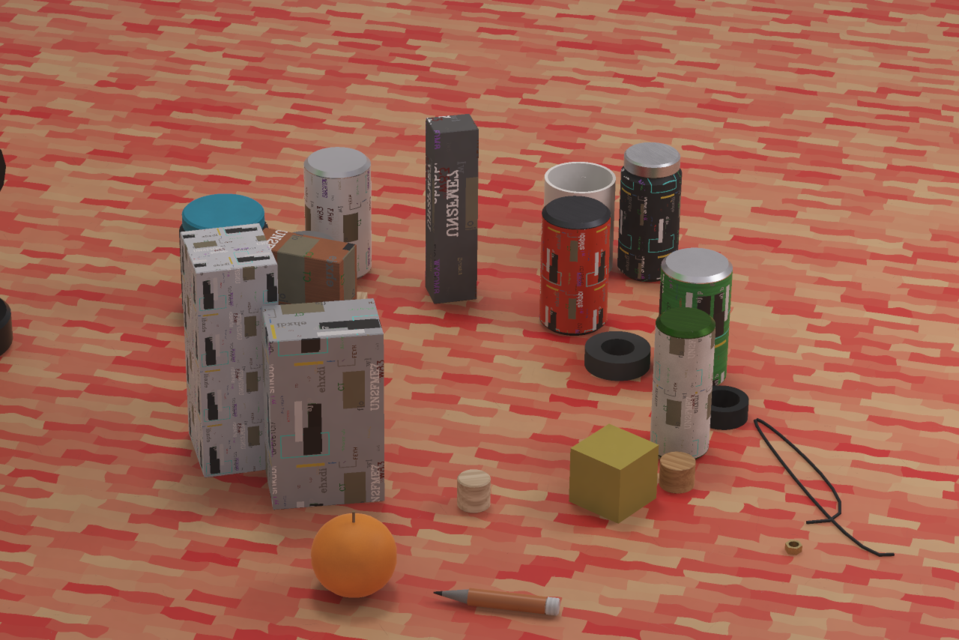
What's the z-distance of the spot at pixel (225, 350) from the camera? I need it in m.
The camera is 2.5 metres from the spot at pixel (225, 350).
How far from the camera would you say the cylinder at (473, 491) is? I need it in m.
About 2.5 metres.
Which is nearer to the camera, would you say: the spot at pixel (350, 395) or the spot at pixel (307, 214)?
I'd say the spot at pixel (350, 395).
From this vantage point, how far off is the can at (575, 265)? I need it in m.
Roughly 2.8 metres from the viewpoint.
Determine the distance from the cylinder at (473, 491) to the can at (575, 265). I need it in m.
About 0.3 metres.
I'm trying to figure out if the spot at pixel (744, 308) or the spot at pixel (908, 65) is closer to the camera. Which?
The spot at pixel (744, 308), by the look of it.
